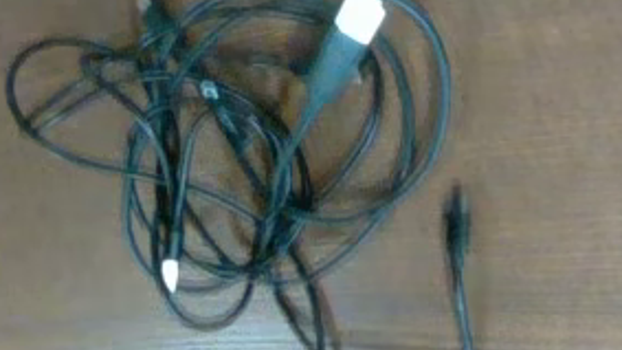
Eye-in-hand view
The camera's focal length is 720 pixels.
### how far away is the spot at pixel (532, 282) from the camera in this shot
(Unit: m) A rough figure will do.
0.27m

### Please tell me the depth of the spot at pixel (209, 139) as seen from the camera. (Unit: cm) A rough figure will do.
33cm

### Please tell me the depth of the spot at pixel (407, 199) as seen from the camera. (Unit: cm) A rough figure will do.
29cm

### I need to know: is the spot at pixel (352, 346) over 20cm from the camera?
yes

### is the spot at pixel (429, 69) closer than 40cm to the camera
yes

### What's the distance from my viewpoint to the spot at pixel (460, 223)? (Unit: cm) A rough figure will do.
28cm

